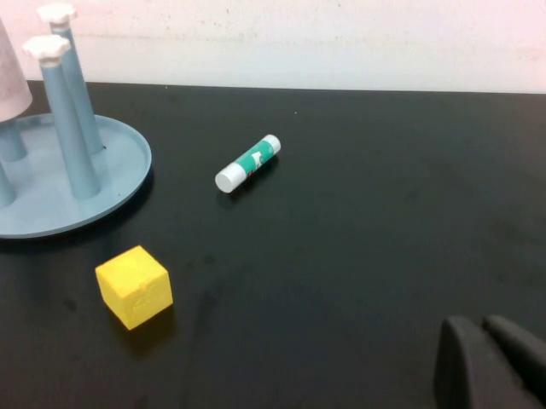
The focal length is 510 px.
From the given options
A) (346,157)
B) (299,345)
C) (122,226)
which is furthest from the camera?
(346,157)

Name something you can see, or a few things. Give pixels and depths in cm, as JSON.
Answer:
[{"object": "yellow cube", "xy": [133, 285], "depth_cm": 33.4}]

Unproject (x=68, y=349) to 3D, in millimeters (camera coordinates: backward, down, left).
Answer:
(-338, 91, 128)

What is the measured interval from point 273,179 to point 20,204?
8.72 inches

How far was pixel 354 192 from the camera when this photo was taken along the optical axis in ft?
1.544

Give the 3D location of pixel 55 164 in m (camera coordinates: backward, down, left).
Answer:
(-0.489, -0.043, 0.198)

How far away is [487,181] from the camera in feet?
1.614

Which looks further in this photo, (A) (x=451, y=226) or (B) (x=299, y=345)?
(A) (x=451, y=226)

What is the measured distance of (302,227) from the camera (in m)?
0.431

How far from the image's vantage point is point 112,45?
622 millimetres

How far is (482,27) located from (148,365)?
20.41 inches

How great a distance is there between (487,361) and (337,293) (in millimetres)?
287

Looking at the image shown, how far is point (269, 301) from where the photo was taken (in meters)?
0.369

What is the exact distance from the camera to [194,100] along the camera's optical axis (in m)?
0.596

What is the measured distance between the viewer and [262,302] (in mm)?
368

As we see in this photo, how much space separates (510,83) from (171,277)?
49.3 centimetres

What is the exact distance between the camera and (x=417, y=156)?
52.0 cm
